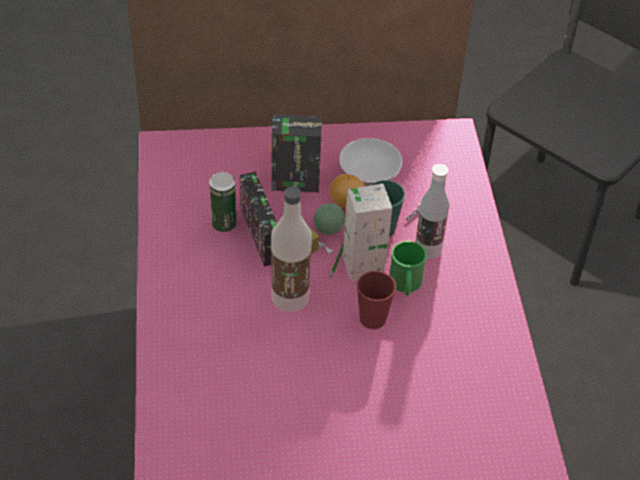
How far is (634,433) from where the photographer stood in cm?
320.5

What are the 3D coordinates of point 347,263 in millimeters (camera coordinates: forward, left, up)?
(2402, -56, -48)

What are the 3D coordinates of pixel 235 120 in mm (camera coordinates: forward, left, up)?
(2918, 210, 297)

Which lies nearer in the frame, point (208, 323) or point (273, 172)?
point (208, 323)

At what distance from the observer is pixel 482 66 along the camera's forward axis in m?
4.240

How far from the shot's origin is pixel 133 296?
11.385 feet

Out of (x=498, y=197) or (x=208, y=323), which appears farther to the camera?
(x=498, y=197)

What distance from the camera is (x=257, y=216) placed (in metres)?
2.379

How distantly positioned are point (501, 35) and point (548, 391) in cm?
160.2

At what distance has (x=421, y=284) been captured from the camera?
7.853ft

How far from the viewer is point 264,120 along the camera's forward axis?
2.927 m

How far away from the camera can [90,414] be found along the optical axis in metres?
3.189

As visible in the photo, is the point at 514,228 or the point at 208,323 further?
the point at 514,228

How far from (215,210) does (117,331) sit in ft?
3.516

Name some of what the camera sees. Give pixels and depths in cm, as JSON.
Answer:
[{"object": "bottle", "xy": [291, 256], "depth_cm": 221.6}]

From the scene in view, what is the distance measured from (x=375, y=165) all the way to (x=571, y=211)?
1.333 m

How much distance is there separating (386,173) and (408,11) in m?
0.402

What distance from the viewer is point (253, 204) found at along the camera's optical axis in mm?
2402
